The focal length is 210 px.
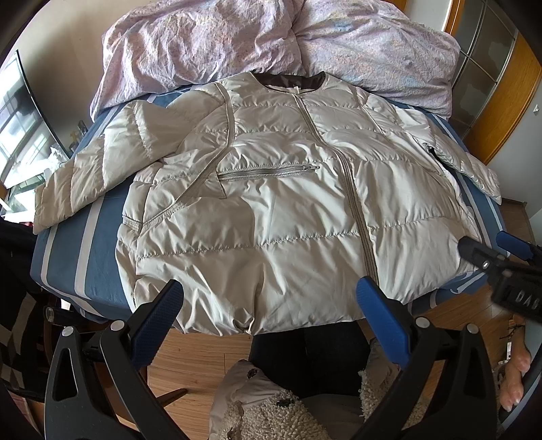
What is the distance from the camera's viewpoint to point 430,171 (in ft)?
0.968

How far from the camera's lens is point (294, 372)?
0.336 meters

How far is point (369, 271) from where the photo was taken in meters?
0.200

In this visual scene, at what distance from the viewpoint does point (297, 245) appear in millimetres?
205

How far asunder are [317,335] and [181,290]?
1.316 ft

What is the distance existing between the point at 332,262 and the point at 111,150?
37.6cm

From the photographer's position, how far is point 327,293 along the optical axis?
176mm

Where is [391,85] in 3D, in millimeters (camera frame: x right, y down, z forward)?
(350, -388, 432)

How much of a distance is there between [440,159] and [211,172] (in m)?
0.473

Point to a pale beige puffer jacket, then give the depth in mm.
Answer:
(278, 203), 227 mm

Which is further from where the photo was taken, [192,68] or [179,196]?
[192,68]

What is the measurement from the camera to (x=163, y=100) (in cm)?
42.4

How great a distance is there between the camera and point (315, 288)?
0.176 metres

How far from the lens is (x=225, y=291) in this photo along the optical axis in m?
0.166

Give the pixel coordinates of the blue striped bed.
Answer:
(98,250)

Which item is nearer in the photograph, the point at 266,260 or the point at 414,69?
the point at 266,260

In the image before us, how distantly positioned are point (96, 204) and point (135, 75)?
0.373 metres

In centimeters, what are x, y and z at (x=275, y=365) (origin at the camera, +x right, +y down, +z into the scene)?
(1.0, 29.7, 35.2)

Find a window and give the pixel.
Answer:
(17, 129)

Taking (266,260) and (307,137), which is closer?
(266,260)
